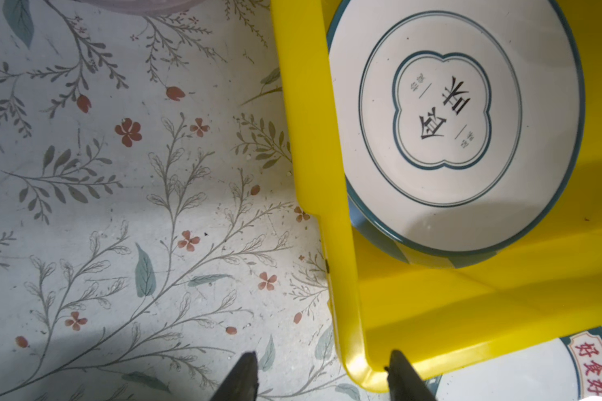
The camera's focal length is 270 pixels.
(1) fingertips to the striped plate @ <377, 234> under 0.058m?
Solution: No
